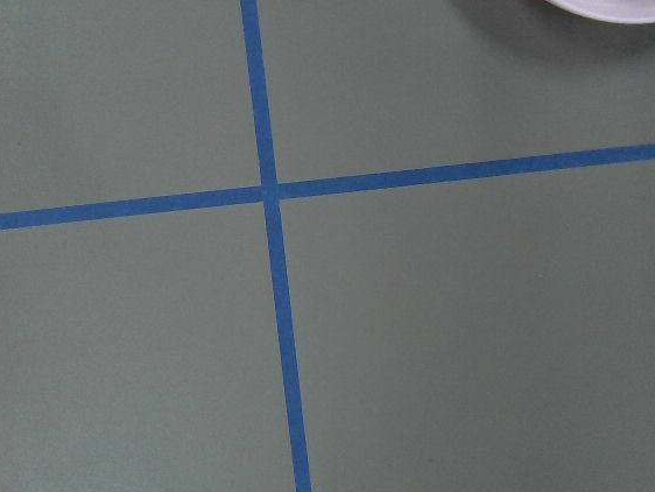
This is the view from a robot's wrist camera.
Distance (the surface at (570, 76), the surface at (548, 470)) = 256 millimetres
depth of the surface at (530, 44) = 336 millimetres
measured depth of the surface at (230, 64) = 334 millimetres
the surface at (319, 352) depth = 350 millimetres
